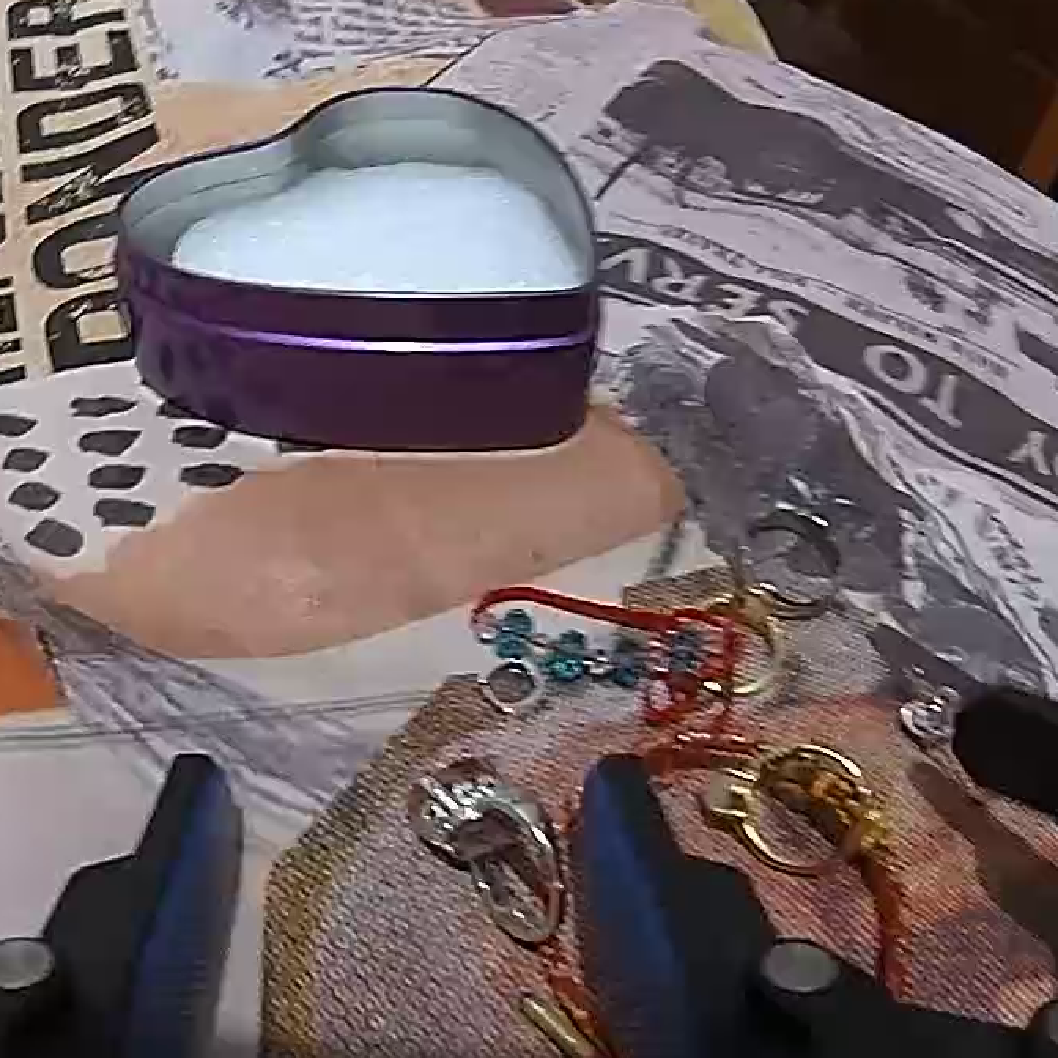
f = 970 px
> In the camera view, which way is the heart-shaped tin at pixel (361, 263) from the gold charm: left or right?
Left.
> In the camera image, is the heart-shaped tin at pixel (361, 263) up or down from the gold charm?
Up.
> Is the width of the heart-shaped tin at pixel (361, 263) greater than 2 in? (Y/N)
Y.
